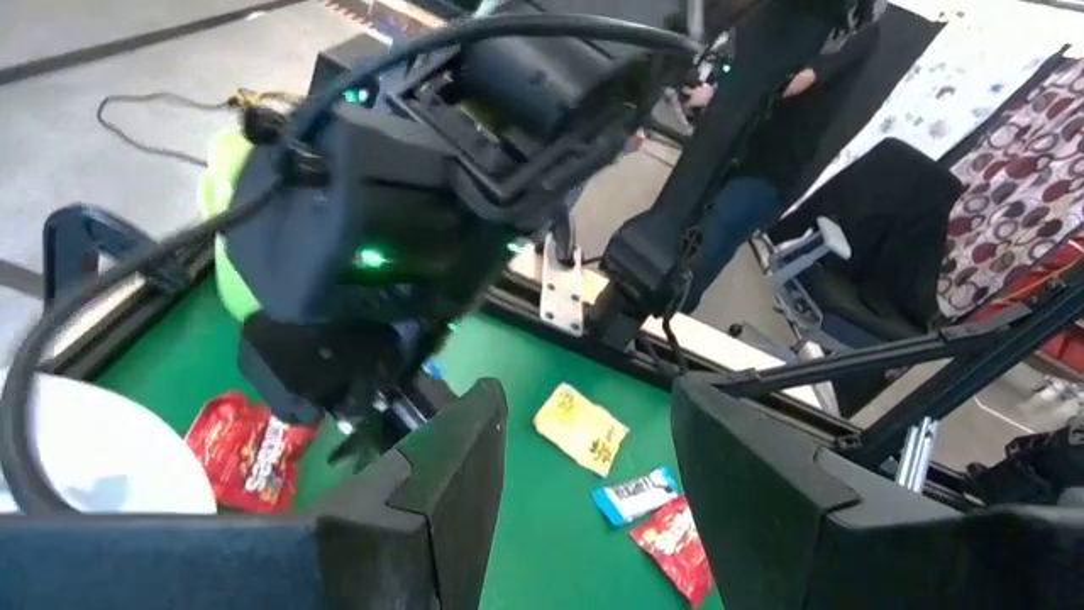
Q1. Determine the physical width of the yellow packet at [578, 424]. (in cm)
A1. About 7.7 centimetres.

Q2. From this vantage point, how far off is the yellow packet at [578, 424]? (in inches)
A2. About 19.6 inches.

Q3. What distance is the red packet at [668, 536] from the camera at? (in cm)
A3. About 44.1 centimetres.

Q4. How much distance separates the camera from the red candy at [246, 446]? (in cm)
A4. About 34.3 centimetres.

